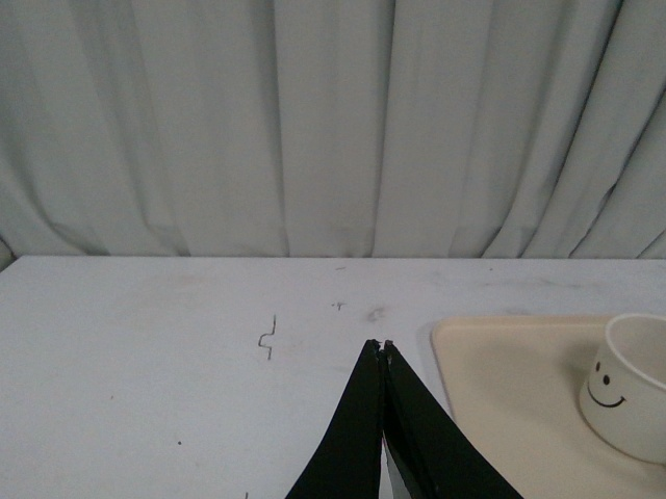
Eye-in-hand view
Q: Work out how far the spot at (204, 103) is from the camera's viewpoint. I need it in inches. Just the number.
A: 17.5
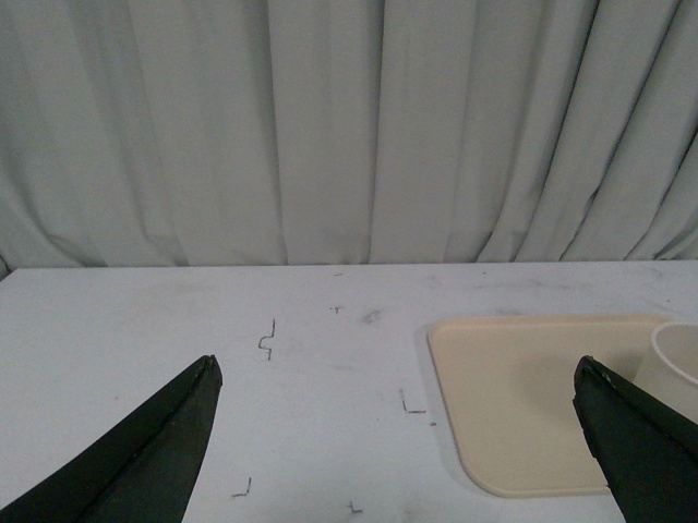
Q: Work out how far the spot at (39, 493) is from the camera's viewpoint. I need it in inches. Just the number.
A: 2.4
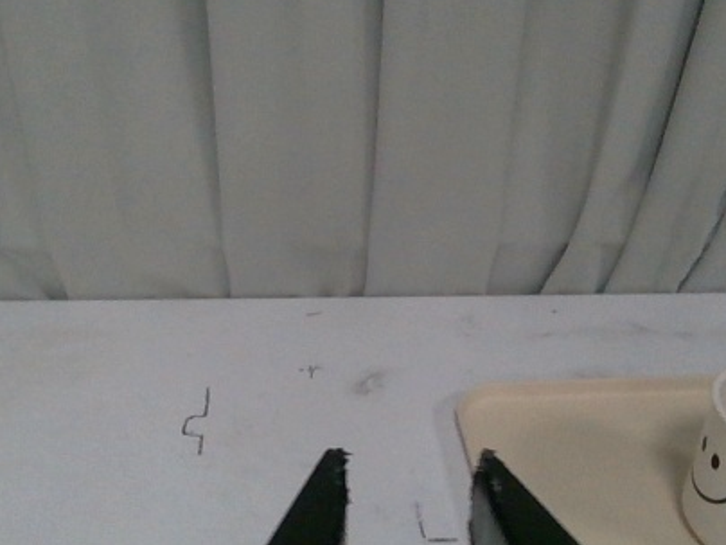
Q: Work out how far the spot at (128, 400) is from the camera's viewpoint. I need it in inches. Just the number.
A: 19.8
